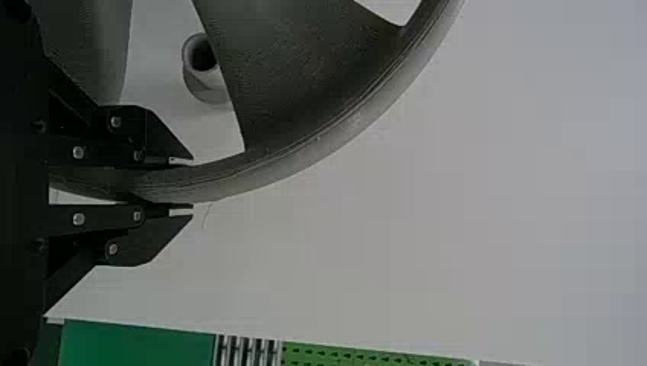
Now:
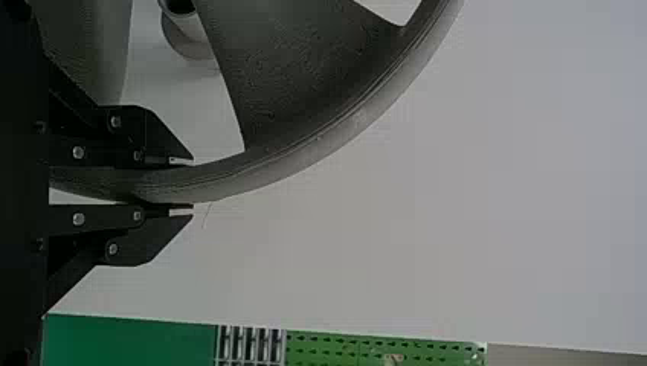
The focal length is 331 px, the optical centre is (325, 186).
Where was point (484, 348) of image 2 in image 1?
[476, 365]
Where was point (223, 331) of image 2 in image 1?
[220, 341]
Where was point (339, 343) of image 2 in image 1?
[333, 357]
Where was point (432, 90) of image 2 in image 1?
[417, 130]
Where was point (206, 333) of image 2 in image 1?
[205, 342]
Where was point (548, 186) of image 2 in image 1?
[519, 218]
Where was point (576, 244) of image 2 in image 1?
[543, 271]
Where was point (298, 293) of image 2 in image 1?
[292, 307]
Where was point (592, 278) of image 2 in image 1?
[558, 302]
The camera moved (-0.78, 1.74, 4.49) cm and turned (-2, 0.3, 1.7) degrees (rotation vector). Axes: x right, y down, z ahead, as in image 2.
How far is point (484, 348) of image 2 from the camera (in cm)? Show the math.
In image 1: (476, 365)
Lens distortion: small
With the camera's turn undone = (476, 365) rotated by (2, -0.3, -1.7) degrees = (476, 346)
Parallax in x = 476 − 484 = -8 px, too small to triangulate
Depth ≈ 121.6 cm
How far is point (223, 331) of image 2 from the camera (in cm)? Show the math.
In image 1: (220, 341)
Lens distortion: small
With the camera's turn undone = (220, 341) rotated by (2, -0.3, -1.7) degrees = (224, 330)
Parallax in x = 224 − 223 = 1 px, too small to triangulate
Depth ≈ 104.7 cm
